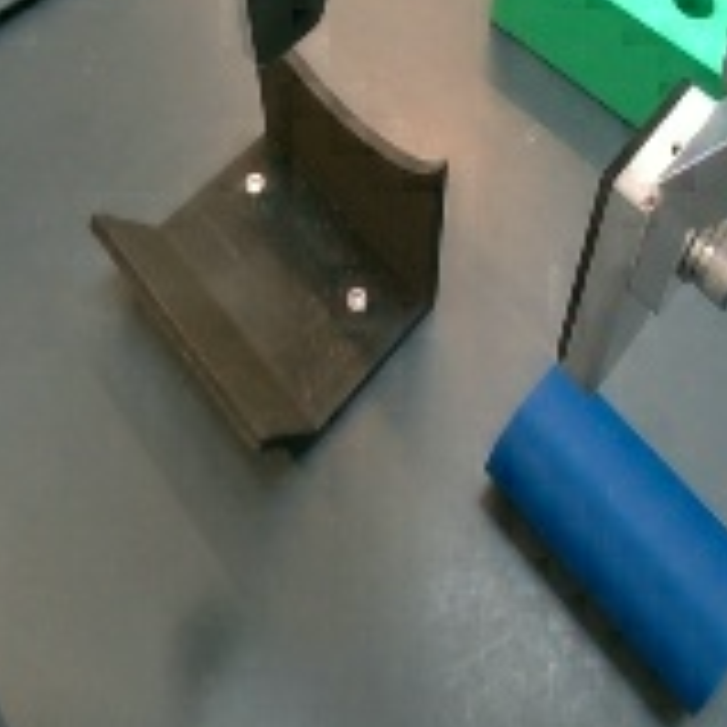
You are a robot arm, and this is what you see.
Does this frame include the blue oval peg? Answer yes or no. Answer: yes
Distance, the fixture @ (285,285) to pixel (427,459)? A rough figure will do. Answer: I get 0.09m.
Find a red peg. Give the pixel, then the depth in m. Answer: No red peg in view, so I can't say.
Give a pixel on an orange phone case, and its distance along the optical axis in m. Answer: I can't tell, because I don't see any orange phone case.
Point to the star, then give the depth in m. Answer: I don't see any star in this image.
